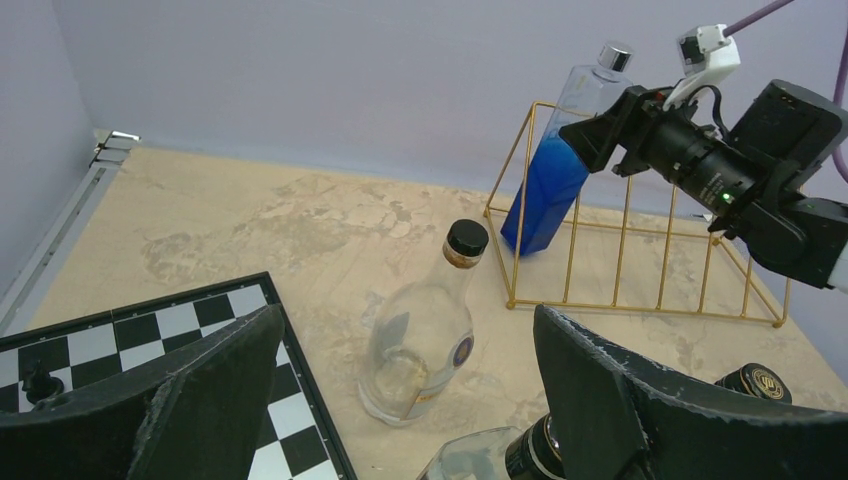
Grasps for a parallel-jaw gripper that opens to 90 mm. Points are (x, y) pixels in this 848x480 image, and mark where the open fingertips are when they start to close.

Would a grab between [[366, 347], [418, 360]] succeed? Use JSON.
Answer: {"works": false, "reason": "slips"}

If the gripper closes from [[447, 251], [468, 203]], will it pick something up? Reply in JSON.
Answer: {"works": false, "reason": "finger_hits_object"}

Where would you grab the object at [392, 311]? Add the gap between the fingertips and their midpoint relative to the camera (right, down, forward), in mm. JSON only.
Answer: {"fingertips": [[426, 261], [483, 280]], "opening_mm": 44, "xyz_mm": [18, 20, 314]}

